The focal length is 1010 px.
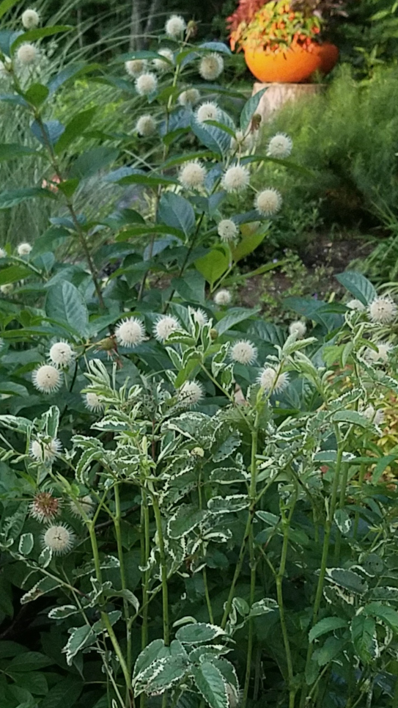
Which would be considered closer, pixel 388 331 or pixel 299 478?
pixel 299 478

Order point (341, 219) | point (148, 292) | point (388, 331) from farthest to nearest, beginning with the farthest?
point (341, 219) > point (148, 292) > point (388, 331)

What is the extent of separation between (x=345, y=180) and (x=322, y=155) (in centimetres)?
17

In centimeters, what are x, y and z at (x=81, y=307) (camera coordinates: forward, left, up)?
(121, 14, 6)

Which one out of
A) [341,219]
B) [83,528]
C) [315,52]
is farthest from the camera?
[315,52]

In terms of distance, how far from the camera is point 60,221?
4.80 feet

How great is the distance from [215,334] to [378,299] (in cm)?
19

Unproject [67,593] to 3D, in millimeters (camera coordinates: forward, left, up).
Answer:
(1163, 155, -282)

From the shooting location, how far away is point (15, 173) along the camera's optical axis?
311cm

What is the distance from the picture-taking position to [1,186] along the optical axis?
299 cm

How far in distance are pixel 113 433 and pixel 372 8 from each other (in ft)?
22.6

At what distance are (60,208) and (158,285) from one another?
1.36 ft

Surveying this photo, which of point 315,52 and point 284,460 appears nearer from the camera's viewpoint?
point 284,460

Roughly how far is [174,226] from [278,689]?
0.63 metres

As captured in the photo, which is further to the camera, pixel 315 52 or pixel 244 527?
pixel 315 52

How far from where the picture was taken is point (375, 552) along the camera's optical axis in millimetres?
1044

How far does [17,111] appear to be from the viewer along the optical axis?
10.9 ft

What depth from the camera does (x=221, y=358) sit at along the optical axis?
1.11 metres

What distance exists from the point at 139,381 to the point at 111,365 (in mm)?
62

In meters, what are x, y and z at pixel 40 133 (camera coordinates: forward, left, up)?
(1.42, 0.22, 0.30)

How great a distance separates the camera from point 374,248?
4.55m

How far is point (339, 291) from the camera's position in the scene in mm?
4172

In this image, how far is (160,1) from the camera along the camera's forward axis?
23.4ft
